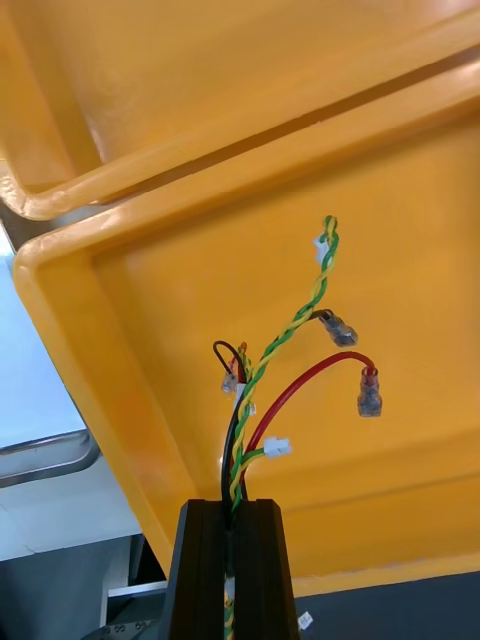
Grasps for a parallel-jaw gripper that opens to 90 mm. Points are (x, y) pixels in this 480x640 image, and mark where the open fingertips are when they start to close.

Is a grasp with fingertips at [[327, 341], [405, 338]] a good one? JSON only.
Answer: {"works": false, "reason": "misses"}

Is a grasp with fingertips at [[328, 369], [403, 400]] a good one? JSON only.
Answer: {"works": true}

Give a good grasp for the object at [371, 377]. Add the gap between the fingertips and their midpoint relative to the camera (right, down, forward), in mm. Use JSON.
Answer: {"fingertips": [[338, 378], [390, 378]], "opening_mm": 38, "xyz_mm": [98, 44, 291]}

